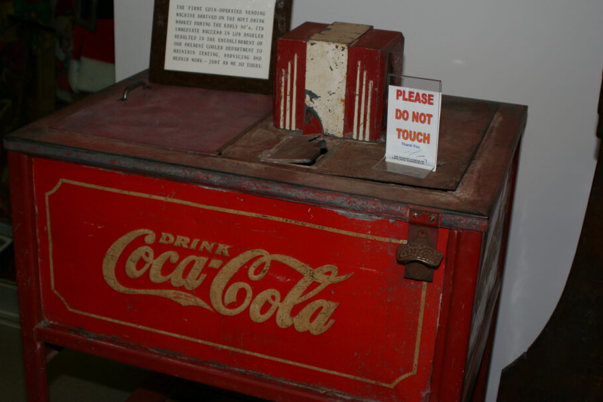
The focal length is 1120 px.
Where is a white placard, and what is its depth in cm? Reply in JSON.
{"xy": [220, 28], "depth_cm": 269.5}
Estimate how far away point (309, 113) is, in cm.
244.4
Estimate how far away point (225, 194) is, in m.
2.296
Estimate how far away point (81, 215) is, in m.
2.449
